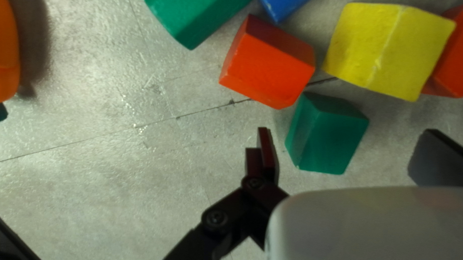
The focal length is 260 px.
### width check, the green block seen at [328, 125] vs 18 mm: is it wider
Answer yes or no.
yes

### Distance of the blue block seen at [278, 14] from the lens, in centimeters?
around 12.5 cm

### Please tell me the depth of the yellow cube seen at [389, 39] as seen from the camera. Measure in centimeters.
around 12.2 cm

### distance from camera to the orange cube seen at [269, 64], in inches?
around 5.0 in

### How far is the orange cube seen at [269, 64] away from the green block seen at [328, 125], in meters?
around 0.051 m

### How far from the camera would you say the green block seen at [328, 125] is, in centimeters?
around 14.7 cm

